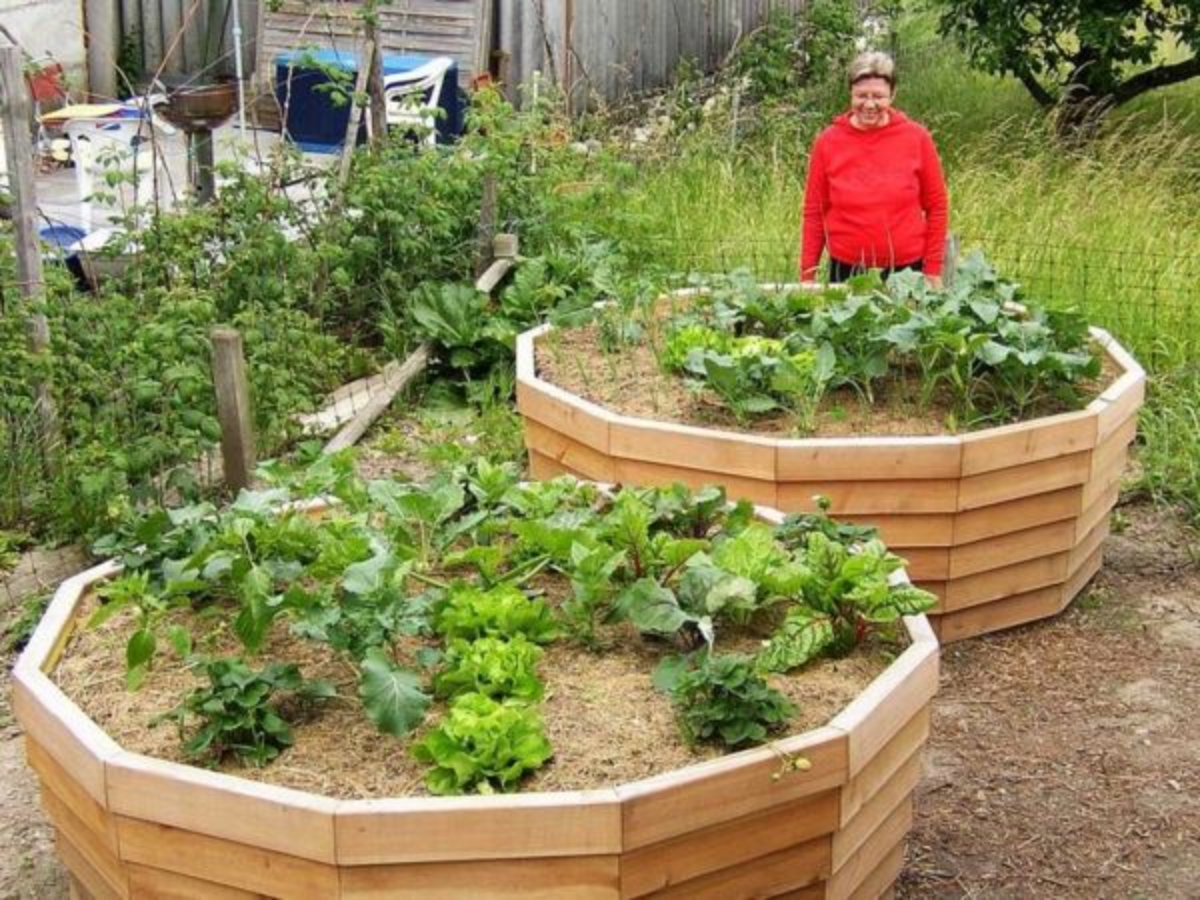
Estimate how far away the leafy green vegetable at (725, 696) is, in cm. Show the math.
Endpoints: (672, 706), (795, 707)
Actual size ≈ 23.6 cm
Size in pixels = √((795 - 672)² + (707 - 706)²) = 123 px
Focal length ≈ 1750 px
Distance = focal length × actual size / size in pixels = 1750 × 23.6 / 123 = 335.8 cm
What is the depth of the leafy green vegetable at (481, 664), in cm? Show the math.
Endpoints: (433, 679), (544, 680)
Actual size ≈ 22.4 cm
Size in pixels = √((544 - 433)² + (680 - 679)²) = 111 px
Distance = focal length × actual size / size in pixels = 1750 × 22.4 / 111 = 353.2 cm
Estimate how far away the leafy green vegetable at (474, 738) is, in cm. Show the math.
Endpoints: (412, 746), (551, 746)
Actual size ≈ 25.9 cm
Size in pixels = 551 - 412 = 139 px
Distance = focal length × actual size / size in pixels = 1750 × 25.9 / 139 = 326.1 cm
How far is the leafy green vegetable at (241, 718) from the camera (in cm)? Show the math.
Endpoints: (174, 708), (323, 708)
Actual size ≈ 28.9 cm
Size in pixels = 323 - 174 = 149 px
Distance = focal length × actual size / size in pixels = 1750 × 28.9 / 149 = 339.4 cm
